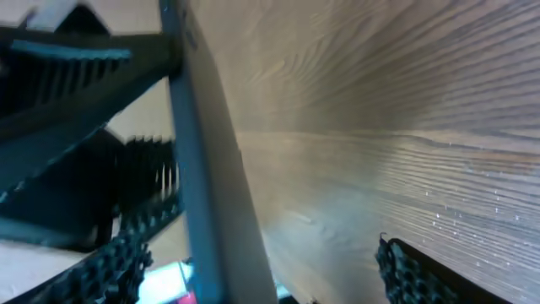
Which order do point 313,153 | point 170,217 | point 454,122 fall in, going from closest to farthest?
point 170,217 < point 454,122 < point 313,153

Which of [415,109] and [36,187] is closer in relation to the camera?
[36,187]

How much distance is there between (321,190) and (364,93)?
0.183 m

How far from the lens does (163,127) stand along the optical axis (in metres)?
0.836

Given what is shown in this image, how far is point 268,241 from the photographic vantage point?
2.422 ft

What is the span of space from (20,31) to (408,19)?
0.268m

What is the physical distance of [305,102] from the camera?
1.373 ft

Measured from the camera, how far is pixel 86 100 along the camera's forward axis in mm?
81

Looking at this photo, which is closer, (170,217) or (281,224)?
(170,217)

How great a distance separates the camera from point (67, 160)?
0.434 feet

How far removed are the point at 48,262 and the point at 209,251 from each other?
930mm

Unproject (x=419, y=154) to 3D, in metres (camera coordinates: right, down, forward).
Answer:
(0.148, 0.004, 0.264)

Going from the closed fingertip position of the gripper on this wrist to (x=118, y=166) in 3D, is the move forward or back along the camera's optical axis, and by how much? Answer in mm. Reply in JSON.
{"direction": "forward", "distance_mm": 73}

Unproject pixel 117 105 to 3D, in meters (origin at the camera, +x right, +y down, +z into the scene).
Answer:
(-0.047, -0.014, 0.086)

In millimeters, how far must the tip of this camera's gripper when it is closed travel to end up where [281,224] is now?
548

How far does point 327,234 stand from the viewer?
456mm

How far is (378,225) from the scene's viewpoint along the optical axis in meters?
0.342

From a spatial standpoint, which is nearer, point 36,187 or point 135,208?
point 36,187

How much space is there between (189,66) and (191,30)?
2.9cm

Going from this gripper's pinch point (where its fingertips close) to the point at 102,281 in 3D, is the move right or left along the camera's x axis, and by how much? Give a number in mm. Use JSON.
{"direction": "left", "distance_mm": 42}

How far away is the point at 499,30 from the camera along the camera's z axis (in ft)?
0.612

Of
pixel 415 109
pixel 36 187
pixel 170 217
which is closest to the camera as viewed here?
pixel 36 187

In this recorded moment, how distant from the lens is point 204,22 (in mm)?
762

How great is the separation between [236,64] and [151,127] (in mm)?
361

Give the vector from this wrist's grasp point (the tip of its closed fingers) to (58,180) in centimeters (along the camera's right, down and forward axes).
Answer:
(-9.5, -2.1, 2.9)

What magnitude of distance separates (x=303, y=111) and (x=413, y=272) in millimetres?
364

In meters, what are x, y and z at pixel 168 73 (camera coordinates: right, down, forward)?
(-0.033, -0.025, 0.090)
